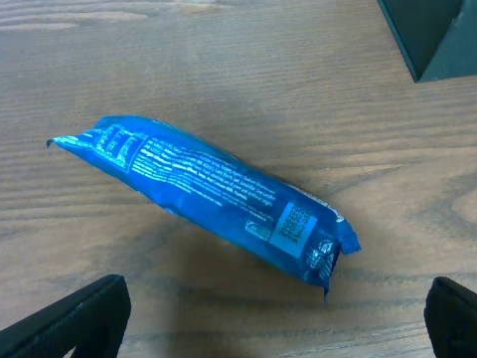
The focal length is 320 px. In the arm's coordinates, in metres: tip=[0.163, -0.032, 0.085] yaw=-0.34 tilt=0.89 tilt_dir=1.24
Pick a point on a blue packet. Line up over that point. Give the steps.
Blue packet: at (196, 180)
Where the gripper would land: (272, 311)
Error right in the image: about -0.043 m
Error up in the image: about 0.063 m
Image right, in the arm's axes = (cos(yaw), sin(yaw)) = (cos(-0.34), sin(-0.34)) = (0.943, -0.333)
Image up, in the arm's axes = (-sin(yaw), cos(yaw)) = (0.333, 0.943)
Move = error right * image right + error up * image up = -0.043 * (0.943, -0.333) + 0.063 * (0.333, 0.943) = (-0.020, 0.074) m
Goal = tip + move = (0.163, -0.032) + (-0.020, 0.074) = (0.143, 0.042) m
Length of the move = sqrt((-0.020)^2 + 0.074^2) = 0.077 m
Lined up before the move (within 0.02 m)? 0.077 >= 0.02, so no
